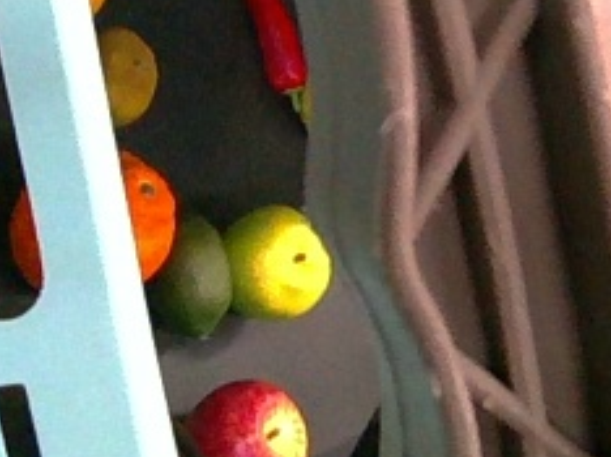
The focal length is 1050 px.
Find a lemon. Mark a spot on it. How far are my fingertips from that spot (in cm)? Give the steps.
Where the fingertips would meet: at (512, 350), depth ≈ 10.2 cm
Lemon: at (280, 262), depth ≈ 67.1 cm
Ahead = object depth − fingertip depth = 67.1 − 10.2 = 56.9 cm
Right of the fingertips ≈ -9.9 cm
Down from the fingertips ≈ 6.3 cm
Total distance = √(ahead² + right² + down²) = √(56.9² + (-9.9)² + 6.3²) = 58.1 cm
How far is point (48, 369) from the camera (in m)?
0.235
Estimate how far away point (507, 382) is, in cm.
6.5
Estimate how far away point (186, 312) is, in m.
0.628
